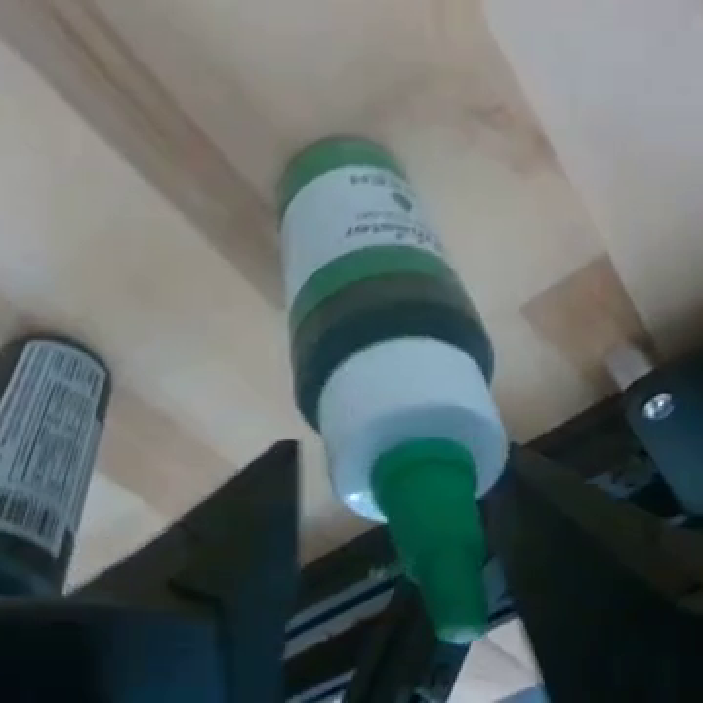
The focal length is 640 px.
camera to the dark bottle located at [2, 469] distance pls
[cm] Number only. 14.1
With respect to the gripper, is the dark bottle located at [2, 469] located on the left or on the right? left
How far is the green-capped bottle located at [381, 352] from my fingertips (cm)? Number only. 2.4
